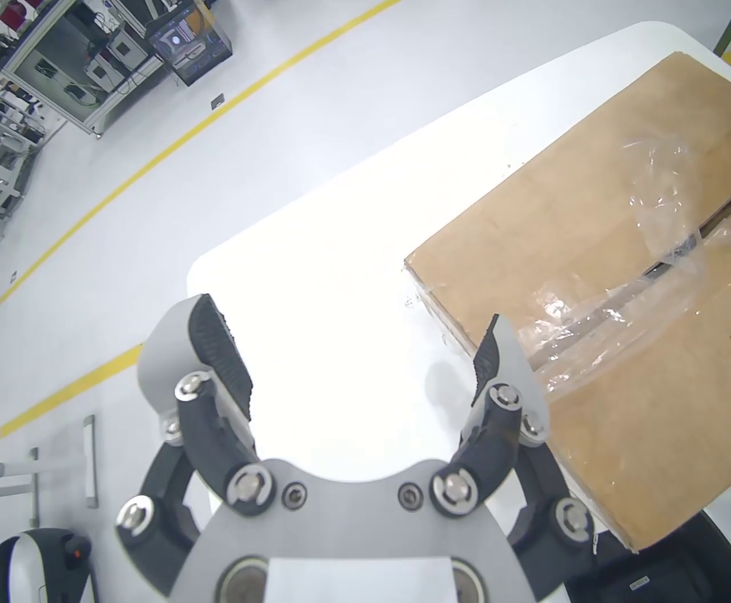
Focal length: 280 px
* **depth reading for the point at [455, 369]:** 35cm
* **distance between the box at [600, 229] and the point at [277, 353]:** 41cm
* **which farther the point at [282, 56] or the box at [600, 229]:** The point at [282, 56]
